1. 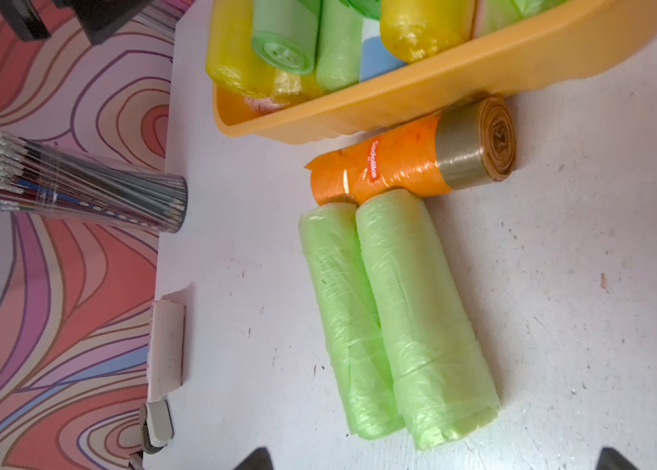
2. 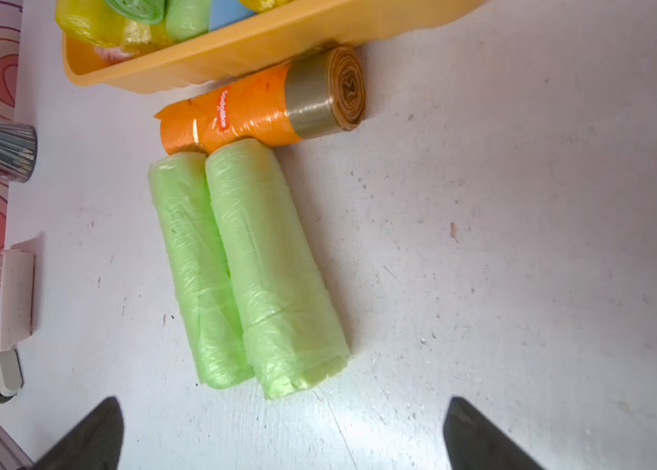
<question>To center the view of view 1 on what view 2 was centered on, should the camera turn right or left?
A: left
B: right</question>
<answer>B</answer>
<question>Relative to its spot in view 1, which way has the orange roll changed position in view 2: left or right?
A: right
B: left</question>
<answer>B</answer>
